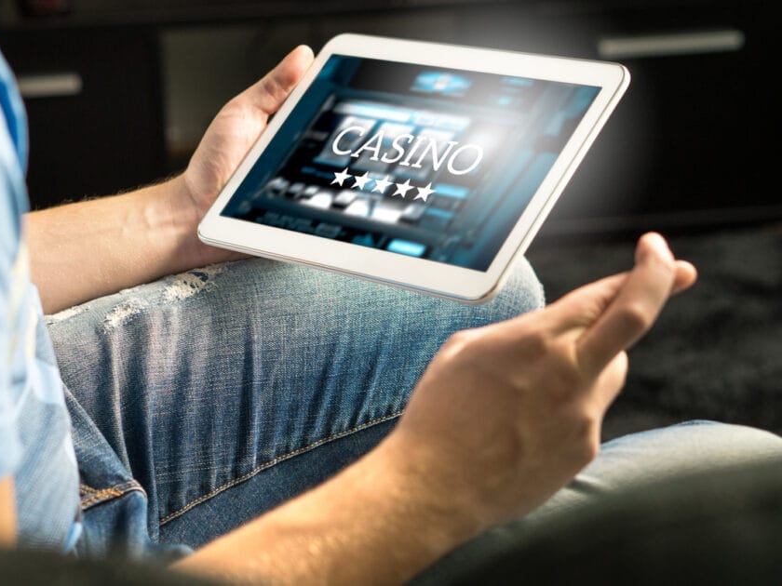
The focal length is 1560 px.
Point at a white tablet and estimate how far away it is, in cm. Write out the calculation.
Pixel: (416, 164)
Opposite edges: (202, 221), (618, 99)
Apparent size = √((618 − 202)² + (221 − 99)²) = 434 px
Real size ≈ 25.0 cm
Depth = focal length × real size / apparent size = 1560 × 25.0 / 434 = 89.9 cm
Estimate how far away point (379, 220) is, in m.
0.885
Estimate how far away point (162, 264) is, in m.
0.955
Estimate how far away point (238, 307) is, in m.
0.903
